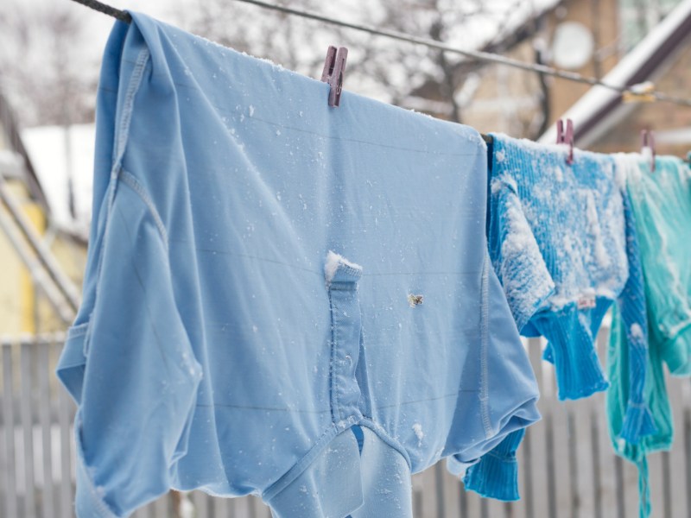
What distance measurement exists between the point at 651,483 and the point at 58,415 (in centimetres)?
263

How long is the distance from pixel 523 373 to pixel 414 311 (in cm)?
24

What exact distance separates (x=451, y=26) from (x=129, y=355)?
18.5ft

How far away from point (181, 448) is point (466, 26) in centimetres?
564

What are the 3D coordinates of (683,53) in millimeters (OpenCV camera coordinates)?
(2272, -1384, 5113)

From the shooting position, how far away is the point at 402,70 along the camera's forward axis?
633cm

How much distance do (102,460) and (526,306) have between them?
0.79 metres

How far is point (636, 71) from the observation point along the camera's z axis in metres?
5.06

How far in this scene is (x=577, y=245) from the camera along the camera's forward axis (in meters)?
1.52

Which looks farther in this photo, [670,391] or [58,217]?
[58,217]

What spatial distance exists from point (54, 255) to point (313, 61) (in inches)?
123

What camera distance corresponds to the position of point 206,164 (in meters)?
0.86

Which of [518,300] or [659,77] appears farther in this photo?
[659,77]

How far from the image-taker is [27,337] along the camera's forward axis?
3693 millimetres

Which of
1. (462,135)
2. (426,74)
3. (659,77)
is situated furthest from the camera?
(426,74)

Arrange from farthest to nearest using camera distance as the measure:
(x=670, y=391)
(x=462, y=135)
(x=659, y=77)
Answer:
1. (x=659, y=77)
2. (x=670, y=391)
3. (x=462, y=135)

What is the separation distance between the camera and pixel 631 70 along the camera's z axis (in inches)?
199

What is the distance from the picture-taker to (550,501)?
10.8 feet

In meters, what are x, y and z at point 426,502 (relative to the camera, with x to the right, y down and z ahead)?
(0.34, 1.04, 3.24)

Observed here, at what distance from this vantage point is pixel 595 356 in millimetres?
1473

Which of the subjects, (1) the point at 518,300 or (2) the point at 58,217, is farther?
(2) the point at 58,217

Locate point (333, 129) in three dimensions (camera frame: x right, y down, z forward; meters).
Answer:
(-0.02, -0.18, 1.05)

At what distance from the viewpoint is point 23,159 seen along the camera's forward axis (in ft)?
22.7
